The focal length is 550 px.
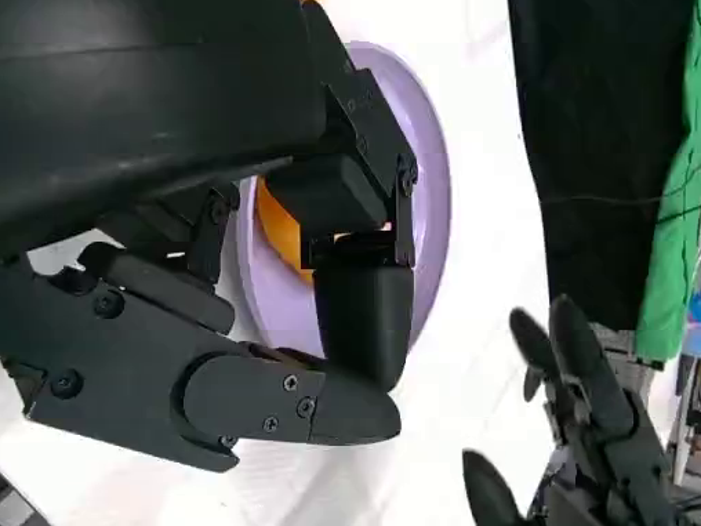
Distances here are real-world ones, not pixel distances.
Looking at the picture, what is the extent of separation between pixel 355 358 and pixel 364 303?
0.046 feet

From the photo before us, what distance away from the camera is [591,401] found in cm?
22.9

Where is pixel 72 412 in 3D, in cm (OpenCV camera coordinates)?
(-3.9, 2.1, 7.3)

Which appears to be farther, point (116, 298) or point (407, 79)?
point (407, 79)

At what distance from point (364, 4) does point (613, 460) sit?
27.0 centimetres

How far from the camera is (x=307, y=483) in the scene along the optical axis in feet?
1.102

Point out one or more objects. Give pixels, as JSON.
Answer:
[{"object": "plate", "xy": [424, 191]}]

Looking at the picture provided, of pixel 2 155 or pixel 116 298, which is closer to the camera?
pixel 2 155

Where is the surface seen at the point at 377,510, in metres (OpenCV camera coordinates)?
(0.020, 0.186, 0.400)

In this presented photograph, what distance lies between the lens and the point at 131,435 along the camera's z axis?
0.079 metres

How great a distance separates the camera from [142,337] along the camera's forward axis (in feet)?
0.263

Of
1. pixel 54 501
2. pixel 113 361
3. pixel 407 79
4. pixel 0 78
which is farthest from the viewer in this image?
pixel 407 79

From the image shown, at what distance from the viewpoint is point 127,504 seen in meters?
0.234

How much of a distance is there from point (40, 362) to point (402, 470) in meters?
0.394

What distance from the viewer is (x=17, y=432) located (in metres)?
0.194

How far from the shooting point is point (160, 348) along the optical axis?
3.25 inches

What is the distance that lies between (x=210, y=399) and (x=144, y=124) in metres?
0.045

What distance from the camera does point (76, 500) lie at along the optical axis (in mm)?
215
